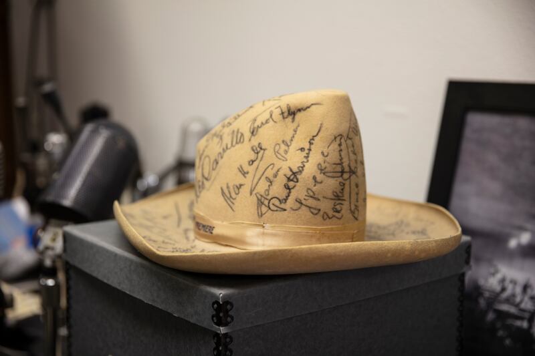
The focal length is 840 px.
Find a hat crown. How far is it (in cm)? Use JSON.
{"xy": [284, 165], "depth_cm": 87.4}
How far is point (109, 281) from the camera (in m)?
0.961
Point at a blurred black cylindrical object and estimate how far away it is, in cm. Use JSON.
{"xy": [91, 175], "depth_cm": 116.1}
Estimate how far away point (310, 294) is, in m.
0.874
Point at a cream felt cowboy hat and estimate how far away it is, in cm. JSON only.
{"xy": [285, 200], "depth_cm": 87.2}
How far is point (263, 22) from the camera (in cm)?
142.2
